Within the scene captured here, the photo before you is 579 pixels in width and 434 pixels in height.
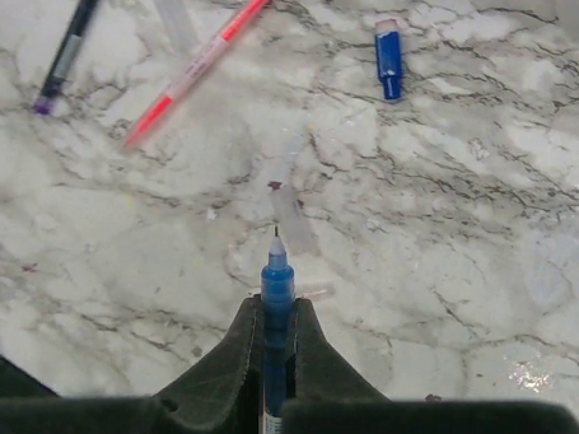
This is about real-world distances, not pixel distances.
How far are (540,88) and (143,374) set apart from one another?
11.73 inches

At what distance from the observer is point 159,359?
1.091 ft

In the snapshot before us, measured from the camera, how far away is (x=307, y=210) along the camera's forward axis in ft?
0.962

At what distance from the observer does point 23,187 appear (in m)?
0.361

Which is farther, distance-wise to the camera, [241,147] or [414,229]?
[241,147]

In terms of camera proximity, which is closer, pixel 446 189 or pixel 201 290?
pixel 446 189

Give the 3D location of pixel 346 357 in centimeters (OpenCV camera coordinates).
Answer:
(3.4, 8.3, 29.0)

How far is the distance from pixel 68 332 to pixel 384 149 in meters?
0.256

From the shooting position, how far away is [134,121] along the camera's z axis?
32.8 cm

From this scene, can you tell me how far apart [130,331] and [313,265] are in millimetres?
140

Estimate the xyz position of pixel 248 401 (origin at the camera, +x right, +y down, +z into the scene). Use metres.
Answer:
(-0.006, 0.029, 0.077)

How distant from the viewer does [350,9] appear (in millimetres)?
279

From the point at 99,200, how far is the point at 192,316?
101 millimetres

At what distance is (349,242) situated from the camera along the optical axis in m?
0.286

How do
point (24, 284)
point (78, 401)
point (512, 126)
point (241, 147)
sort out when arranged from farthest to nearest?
point (24, 284) > point (241, 147) > point (512, 126) > point (78, 401)

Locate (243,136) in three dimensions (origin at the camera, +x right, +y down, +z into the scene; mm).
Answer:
(-27, -48, 304)

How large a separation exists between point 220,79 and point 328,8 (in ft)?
0.248

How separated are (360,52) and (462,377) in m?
0.188

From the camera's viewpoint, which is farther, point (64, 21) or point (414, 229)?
point (64, 21)

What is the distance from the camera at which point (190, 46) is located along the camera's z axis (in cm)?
31.2

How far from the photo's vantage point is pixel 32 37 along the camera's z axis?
351mm

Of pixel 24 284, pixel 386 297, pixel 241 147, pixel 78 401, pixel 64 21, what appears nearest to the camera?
pixel 78 401

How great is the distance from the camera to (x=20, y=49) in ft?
1.163
